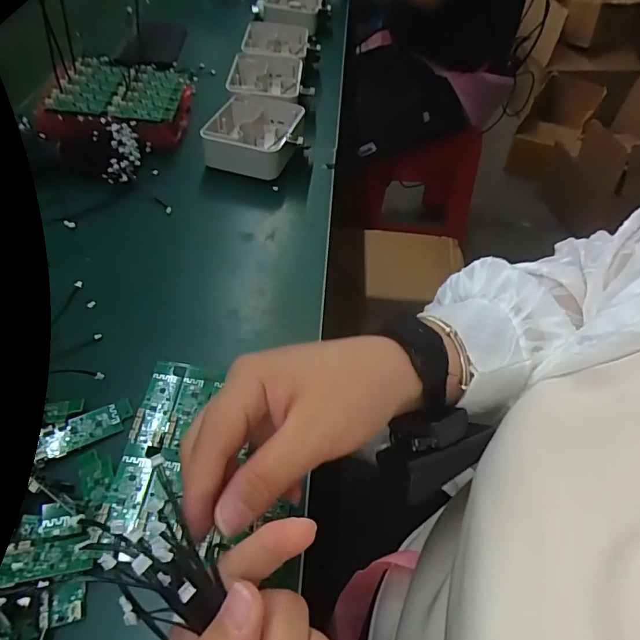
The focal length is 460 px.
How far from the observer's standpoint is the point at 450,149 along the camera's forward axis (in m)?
1.181

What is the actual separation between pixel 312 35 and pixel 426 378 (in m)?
0.801

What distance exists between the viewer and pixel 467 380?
0.905ft

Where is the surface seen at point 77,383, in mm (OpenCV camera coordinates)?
(-190, 50, 363)

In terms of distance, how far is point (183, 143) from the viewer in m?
0.614

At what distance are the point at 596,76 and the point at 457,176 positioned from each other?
1.040 metres

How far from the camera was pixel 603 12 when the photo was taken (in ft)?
6.291

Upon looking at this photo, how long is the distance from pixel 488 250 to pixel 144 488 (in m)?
1.579

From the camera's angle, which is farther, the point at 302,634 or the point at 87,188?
the point at 87,188

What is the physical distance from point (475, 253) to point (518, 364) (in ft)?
4.669

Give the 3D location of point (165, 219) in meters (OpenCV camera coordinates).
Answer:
(-0.170, -0.111, 0.509)

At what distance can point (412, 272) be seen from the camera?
42.62 inches

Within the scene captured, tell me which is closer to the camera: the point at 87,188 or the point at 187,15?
the point at 87,188

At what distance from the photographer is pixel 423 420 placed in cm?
25.9

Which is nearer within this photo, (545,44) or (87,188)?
(87,188)

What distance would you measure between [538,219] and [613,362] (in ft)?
5.412

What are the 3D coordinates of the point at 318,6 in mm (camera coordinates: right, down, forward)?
(-3, -587, 867)

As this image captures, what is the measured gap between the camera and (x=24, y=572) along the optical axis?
26.9 centimetres

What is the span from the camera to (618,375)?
208 mm

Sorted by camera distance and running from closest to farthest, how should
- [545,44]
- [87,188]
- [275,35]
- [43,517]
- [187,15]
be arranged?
[43,517] < [87,188] < [275,35] < [187,15] < [545,44]

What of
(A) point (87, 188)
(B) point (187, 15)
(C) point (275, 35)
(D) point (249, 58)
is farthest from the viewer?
(B) point (187, 15)

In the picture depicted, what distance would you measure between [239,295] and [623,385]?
0.331 m

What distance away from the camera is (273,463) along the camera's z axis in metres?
0.217
